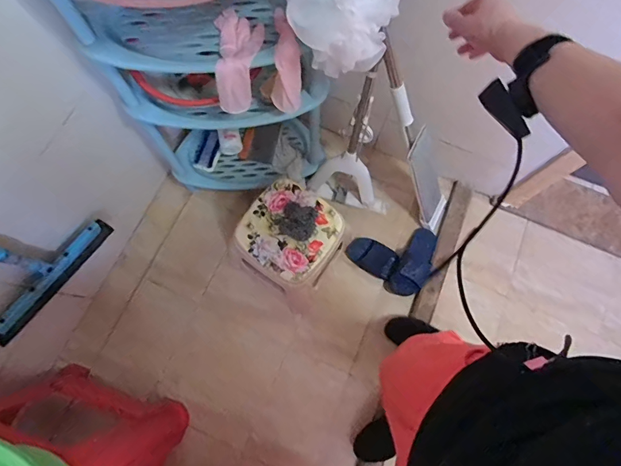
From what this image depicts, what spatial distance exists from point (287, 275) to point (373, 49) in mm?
567

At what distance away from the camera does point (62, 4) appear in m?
0.628

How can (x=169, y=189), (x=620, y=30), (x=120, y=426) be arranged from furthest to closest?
(x=169, y=189) > (x=120, y=426) > (x=620, y=30)

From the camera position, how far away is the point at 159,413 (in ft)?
3.802

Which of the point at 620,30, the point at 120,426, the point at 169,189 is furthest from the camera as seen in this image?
the point at 169,189

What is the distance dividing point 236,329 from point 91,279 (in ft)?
1.532

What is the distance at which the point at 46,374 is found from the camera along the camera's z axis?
1.074m

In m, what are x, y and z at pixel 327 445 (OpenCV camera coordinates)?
(0.049, 0.592, 1.153)

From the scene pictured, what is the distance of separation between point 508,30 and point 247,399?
1.130m

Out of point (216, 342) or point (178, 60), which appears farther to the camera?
point (216, 342)

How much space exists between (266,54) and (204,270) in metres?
0.768

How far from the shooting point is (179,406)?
1182mm

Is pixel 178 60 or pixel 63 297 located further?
pixel 63 297

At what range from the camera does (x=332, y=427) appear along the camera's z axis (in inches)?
45.66

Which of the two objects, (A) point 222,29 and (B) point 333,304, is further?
(B) point 333,304

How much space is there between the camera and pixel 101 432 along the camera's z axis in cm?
107.4

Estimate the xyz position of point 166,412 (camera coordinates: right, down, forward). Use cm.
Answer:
(-40.7, 50.7, 116.5)

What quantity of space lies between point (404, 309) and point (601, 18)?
34.90 inches

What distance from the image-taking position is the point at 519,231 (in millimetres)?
1318

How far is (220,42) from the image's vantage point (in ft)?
2.361

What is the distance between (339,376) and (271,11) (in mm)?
960

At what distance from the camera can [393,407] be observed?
603 millimetres

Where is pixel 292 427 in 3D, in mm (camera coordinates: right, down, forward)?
(-50, 552, 1173)
